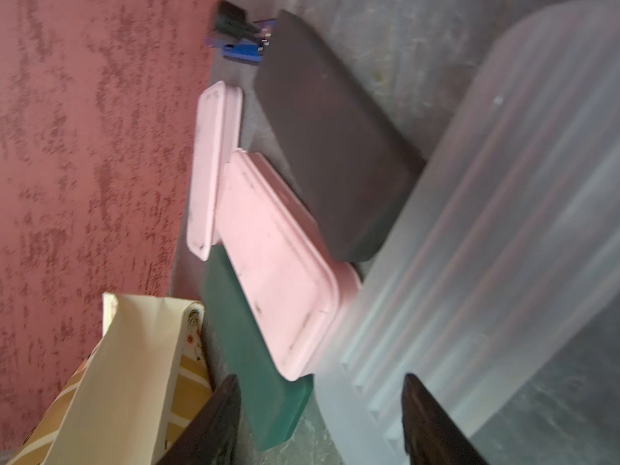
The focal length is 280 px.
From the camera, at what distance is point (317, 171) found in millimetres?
183

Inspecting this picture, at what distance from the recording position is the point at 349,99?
16.3 cm

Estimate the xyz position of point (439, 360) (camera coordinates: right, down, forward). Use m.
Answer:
(0.060, 0.056, 0.129)

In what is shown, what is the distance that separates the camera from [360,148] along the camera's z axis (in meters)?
0.154

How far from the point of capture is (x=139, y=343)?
0.371 m

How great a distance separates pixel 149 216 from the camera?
55.3 centimetres

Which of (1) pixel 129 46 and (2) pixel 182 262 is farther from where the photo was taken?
(2) pixel 182 262

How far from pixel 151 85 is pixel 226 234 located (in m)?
0.311

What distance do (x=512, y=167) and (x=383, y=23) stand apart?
12.6 cm

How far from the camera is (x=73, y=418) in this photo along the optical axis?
0.270m

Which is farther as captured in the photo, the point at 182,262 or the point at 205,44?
the point at 182,262

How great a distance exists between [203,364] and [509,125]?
408 mm

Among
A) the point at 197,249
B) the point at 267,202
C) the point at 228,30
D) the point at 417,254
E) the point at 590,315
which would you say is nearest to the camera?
the point at 590,315

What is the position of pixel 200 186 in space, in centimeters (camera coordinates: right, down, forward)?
(-14.1, -5.6, 36.5)

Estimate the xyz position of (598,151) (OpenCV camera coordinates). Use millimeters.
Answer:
(96, -25, 91)

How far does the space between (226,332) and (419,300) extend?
8.39 inches

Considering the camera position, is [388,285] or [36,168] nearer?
[388,285]

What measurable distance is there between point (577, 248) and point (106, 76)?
21.52 inches

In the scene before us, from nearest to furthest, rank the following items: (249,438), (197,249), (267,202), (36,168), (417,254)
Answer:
(417,254)
(267,202)
(249,438)
(197,249)
(36,168)

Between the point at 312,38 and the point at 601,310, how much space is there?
214 mm

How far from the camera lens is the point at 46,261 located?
498 millimetres

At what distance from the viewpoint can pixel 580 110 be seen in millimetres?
94

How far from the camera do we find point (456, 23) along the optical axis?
0.141 meters
